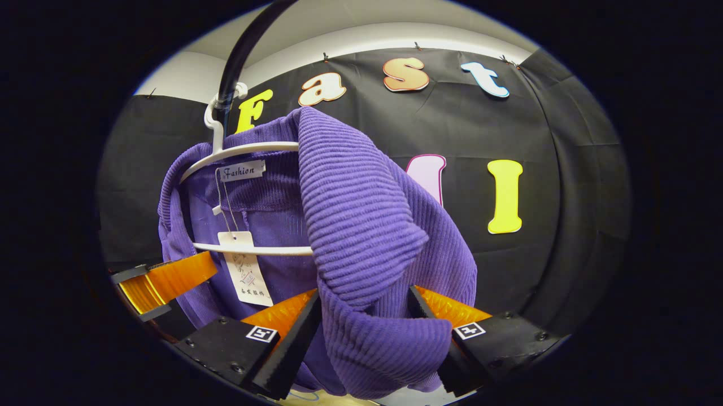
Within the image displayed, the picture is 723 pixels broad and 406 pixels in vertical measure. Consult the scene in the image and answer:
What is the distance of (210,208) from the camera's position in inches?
5.45

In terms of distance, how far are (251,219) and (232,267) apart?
0.233ft

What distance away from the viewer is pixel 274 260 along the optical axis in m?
0.139

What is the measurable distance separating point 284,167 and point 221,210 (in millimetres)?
88

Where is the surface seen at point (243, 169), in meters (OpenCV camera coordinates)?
(-0.100, -0.037, 0.124)

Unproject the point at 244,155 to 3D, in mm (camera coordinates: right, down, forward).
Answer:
(-102, -51, 124)

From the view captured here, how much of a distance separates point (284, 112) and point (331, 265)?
89.4 cm

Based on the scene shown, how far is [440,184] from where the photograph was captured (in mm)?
544

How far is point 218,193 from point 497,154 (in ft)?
2.477

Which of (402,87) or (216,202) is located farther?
(402,87)

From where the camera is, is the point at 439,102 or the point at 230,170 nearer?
the point at 230,170

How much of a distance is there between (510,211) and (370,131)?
0.616 metres

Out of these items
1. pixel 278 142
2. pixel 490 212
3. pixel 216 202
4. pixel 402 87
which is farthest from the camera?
pixel 402 87

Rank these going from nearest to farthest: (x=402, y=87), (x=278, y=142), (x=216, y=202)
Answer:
(x=278, y=142) < (x=216, y=202) < (x=402, y=87)

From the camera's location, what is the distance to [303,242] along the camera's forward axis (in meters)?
0.134

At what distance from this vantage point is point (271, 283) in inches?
5.64

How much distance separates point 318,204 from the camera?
0.269ft

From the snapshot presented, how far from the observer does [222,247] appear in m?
0.136

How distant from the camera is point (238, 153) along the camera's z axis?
114 mm

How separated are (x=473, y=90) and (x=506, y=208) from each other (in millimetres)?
579

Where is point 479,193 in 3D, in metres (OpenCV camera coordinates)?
(0.395, -0.053, 0.514)

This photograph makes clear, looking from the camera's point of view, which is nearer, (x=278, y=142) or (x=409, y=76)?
(x=278, y=142)

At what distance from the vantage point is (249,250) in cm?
13.3
